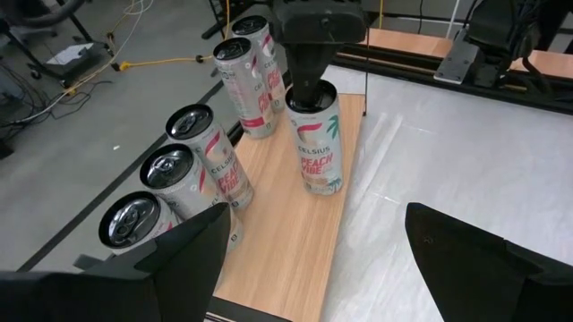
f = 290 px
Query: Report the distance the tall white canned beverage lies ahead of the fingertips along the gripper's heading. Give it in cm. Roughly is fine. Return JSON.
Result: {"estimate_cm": 21}
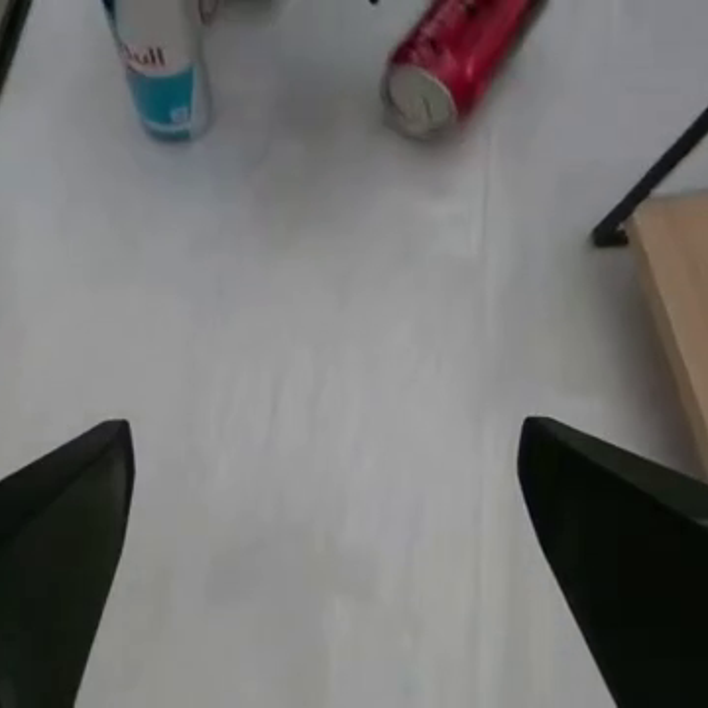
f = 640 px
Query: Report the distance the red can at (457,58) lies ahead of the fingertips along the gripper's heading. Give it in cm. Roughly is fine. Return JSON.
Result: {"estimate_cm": 33}
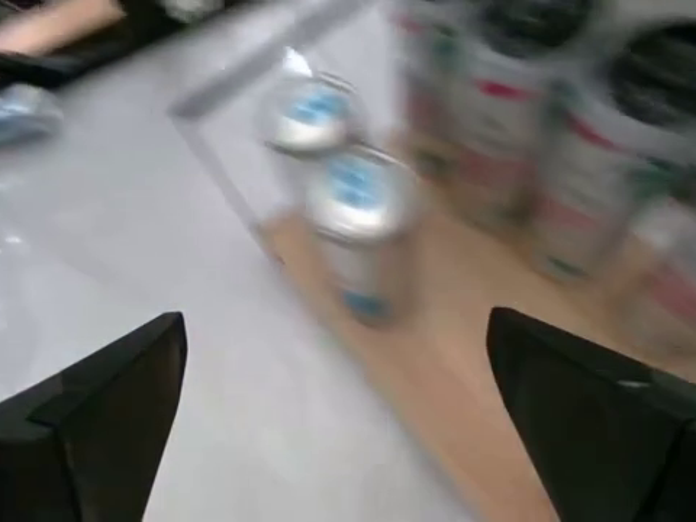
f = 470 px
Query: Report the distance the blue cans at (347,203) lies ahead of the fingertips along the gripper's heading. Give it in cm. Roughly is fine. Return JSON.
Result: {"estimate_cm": 12}
